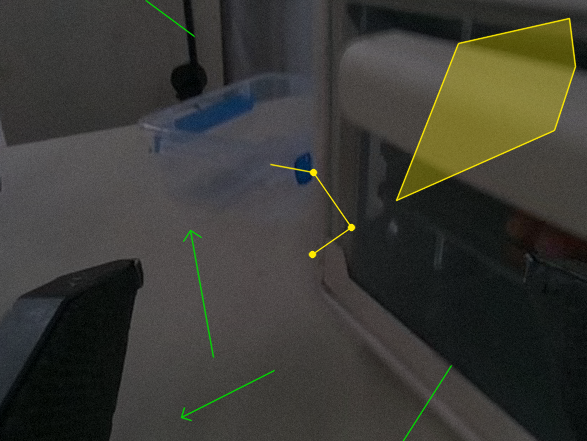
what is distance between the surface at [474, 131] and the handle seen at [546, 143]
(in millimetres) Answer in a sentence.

Taking depth into account, the surface at [474, 131] and the handle seen at [546, 143] are 22 mm apart.

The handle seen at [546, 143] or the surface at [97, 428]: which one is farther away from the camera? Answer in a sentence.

Ranking the handle seen at [546, 143] and the surface at [97, 428] by depth, the farther comes out as the handle seen at [546, 143].

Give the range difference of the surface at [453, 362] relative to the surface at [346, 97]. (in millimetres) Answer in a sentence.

Along the depth axis, the surface at [453, 362] lies beyond the surface at [346, 97] by 41 mm.

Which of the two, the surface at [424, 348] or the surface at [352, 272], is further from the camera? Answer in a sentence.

Of the pair the surface at [424, 348] and the surface at [352, 272], the one farther out is the surface at [352, 272].

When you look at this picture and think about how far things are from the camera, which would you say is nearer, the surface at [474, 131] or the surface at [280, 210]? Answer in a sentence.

Weighing the surface at [474, 131] against the surface at [280, 210] for camera distance, the nearer is the surface at [474, 131].

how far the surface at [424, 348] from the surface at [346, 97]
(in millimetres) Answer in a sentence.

The surface at [346, 97] lies at a distance from the surface at [424, 348] of about 117 mm.

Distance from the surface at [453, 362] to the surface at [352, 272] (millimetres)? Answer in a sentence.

As the crow flies, the surface at [352, 272] to the surface at [453, 362] is 74 mm.

